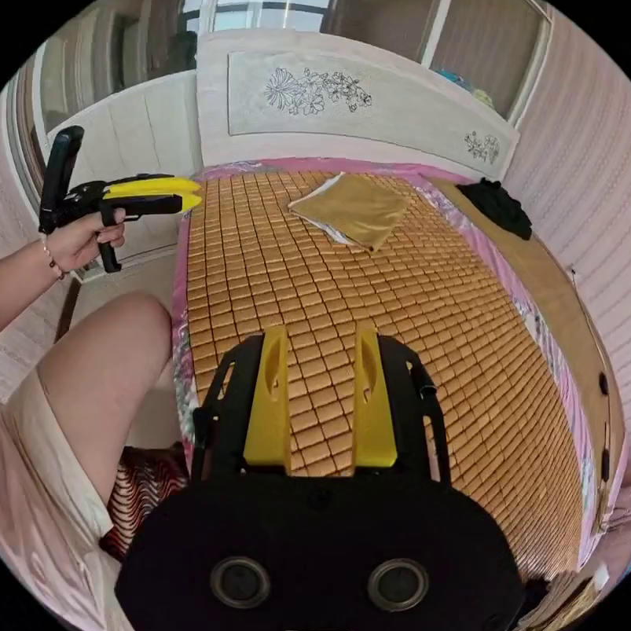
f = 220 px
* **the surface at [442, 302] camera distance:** 0.44 m
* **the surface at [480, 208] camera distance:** 0.82 m
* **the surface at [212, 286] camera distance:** 0.38 m
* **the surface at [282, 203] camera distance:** 0.54 m
